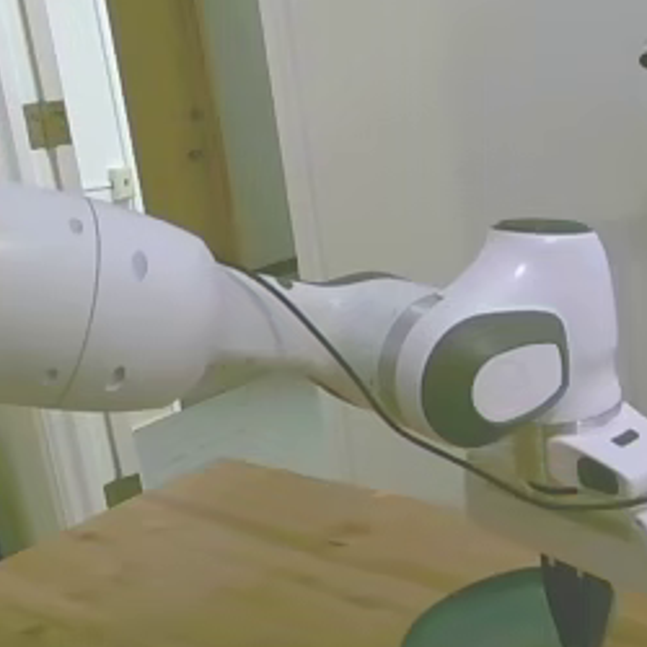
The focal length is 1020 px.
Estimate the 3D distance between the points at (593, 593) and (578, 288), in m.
0.240
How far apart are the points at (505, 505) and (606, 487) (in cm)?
12.8
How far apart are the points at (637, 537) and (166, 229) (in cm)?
37.7
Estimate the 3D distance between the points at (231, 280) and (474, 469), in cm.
27.5
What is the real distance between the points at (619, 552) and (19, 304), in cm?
43.8
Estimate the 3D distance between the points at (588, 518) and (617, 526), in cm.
2.5
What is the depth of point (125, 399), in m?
0.502
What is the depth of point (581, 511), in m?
0.718
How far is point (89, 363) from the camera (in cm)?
47.5
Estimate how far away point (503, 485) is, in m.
0.778
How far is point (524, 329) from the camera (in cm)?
62.0
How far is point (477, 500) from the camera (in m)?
0.805
